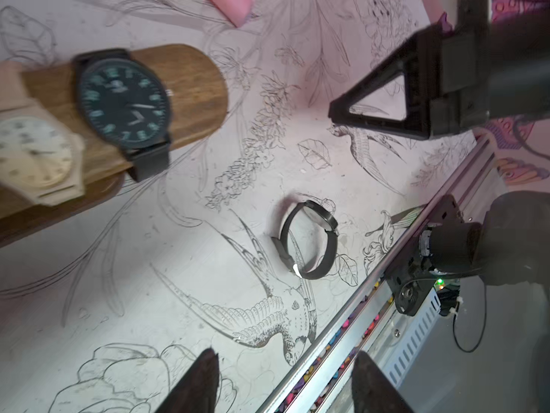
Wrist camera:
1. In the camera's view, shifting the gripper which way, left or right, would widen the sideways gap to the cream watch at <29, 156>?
right
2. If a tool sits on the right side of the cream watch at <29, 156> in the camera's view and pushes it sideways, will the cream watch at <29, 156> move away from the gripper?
yes
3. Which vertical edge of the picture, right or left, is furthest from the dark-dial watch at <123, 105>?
right
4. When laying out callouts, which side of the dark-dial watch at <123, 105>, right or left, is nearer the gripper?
right
